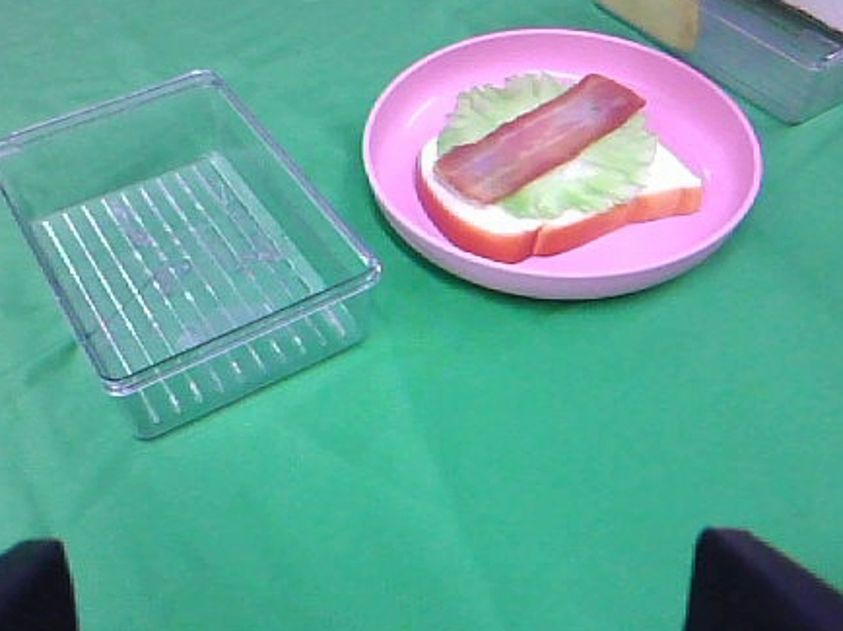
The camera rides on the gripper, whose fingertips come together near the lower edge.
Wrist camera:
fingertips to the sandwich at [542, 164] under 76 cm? Yes
